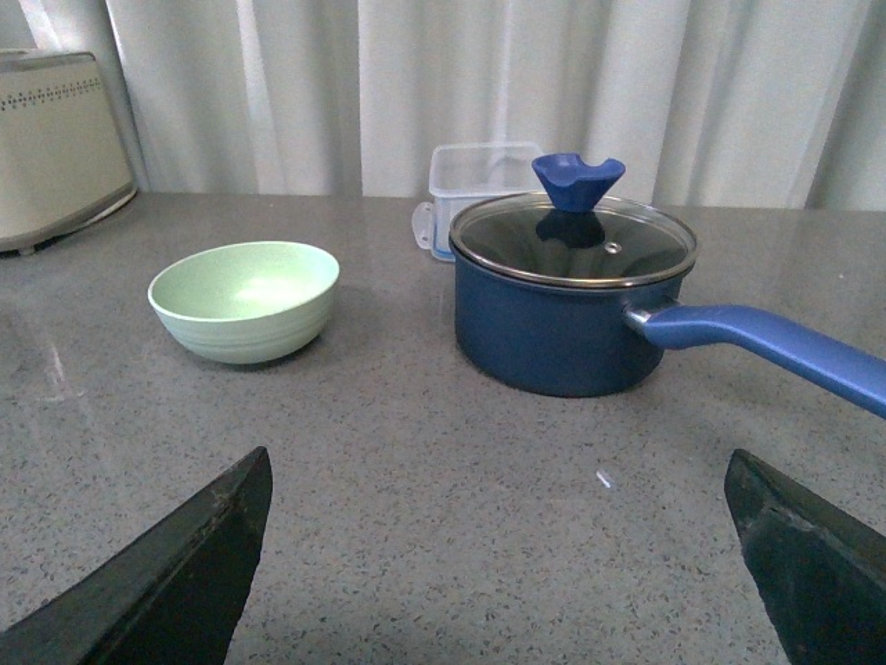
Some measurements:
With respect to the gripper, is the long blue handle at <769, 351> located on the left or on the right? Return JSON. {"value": "right"}
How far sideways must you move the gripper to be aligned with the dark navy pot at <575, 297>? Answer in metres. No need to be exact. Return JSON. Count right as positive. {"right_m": 0.07}
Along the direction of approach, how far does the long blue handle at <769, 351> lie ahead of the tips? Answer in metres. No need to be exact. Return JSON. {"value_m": 0.14}
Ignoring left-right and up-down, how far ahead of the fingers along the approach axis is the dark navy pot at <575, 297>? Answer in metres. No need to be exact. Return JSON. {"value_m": 0.21}
